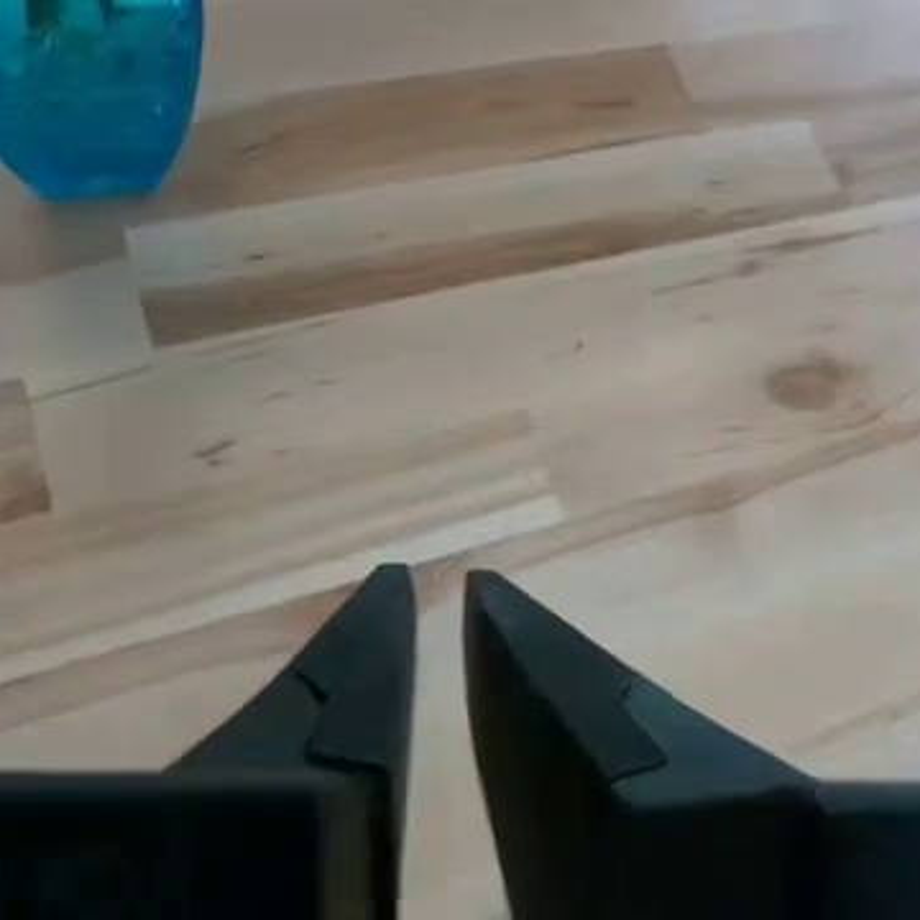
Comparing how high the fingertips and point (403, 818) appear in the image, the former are higher.
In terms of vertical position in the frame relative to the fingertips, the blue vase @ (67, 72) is further up.
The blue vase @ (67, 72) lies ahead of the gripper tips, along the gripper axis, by 11.0 centimeters.
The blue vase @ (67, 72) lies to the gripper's left.
